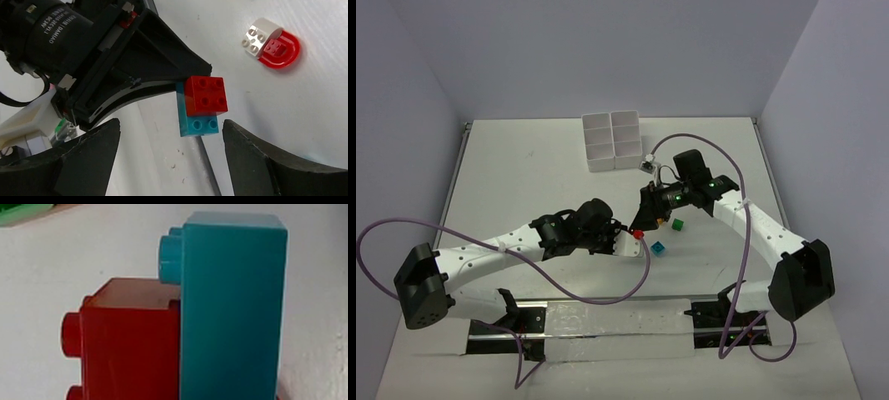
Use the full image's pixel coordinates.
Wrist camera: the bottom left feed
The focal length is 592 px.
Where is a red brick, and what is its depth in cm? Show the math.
Position in the image: (121, 371)
Edges: (81, 368), (178, 368)
Apparent span = 178 − 81 = 97 px
True span ≈ 1.9 cm
Depth = focal length × true span ÷ apparent span = 592 × 1.9 ÷ 97 = 11.6 cm
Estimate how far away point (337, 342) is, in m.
0.255
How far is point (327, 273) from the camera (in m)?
0.250
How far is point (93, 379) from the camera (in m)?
0.115
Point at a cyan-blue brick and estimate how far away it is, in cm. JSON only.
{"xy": [234, 374], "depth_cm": 11.5}
